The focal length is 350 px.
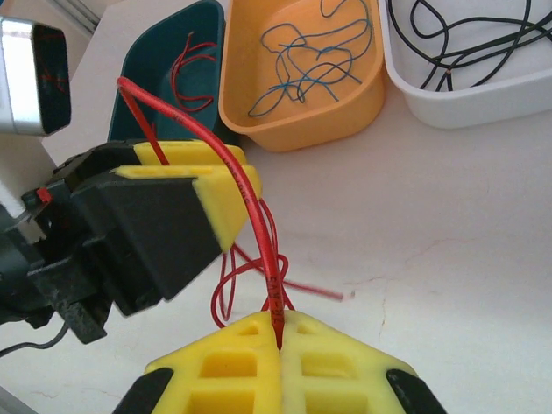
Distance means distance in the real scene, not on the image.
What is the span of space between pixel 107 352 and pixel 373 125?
378 mm

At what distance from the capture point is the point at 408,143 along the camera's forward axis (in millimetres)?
311

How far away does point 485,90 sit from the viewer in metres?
0.23

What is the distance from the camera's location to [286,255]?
0.33 m

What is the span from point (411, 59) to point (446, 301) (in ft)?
0.74

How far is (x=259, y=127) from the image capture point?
0.31 m

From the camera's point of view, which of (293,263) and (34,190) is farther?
(293,263)

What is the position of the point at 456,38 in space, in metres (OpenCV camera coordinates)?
(0.169, -0.159, 0.322)

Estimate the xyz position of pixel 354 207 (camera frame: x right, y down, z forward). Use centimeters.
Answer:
(7.1, 0.1, 31.3)

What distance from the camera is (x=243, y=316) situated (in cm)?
32.4

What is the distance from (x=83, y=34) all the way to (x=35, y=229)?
818 mm

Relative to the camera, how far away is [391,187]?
30.3 centimetres

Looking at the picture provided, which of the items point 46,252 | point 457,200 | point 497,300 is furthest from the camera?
point 457,200

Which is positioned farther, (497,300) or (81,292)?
(497,300)

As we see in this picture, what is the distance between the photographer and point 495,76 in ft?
0.96

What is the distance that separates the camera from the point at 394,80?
265 mm

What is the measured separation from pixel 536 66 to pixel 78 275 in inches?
13.99

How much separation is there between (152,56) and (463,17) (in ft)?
1.29

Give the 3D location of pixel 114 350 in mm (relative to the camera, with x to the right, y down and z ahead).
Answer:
(-181, 161, 381)

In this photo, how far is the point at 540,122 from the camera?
0.27 metres

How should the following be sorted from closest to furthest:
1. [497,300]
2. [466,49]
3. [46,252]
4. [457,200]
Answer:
1. [46,252]
2. [497,300]
3. [457,200]
4. [466,49]

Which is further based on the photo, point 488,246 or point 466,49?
point 466,49

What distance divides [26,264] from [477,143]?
316 mm
